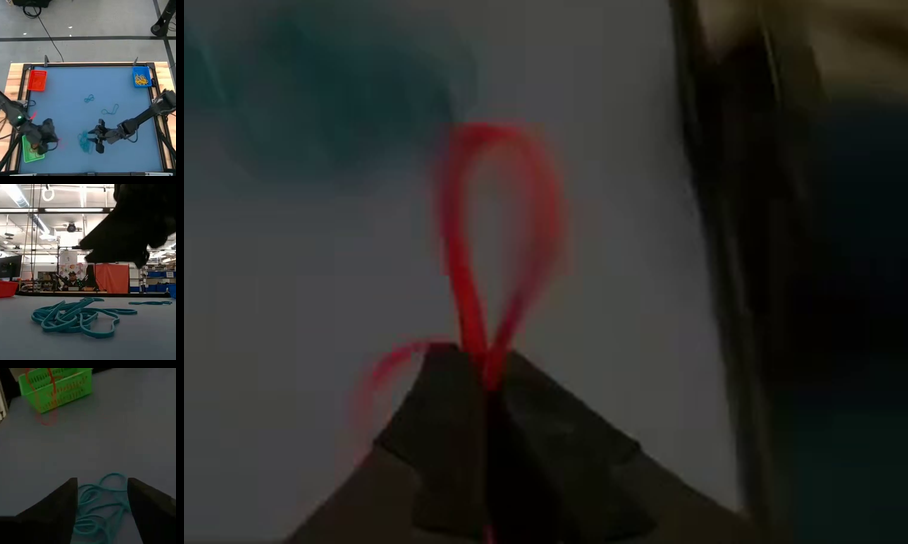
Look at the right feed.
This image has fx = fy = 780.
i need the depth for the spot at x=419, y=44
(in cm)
30.7
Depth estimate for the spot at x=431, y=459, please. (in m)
0.072
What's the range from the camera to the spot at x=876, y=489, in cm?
33.4
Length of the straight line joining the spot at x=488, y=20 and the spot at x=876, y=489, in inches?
9.7
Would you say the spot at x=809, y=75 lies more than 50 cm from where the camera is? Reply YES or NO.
NO
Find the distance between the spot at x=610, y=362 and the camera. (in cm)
29.8
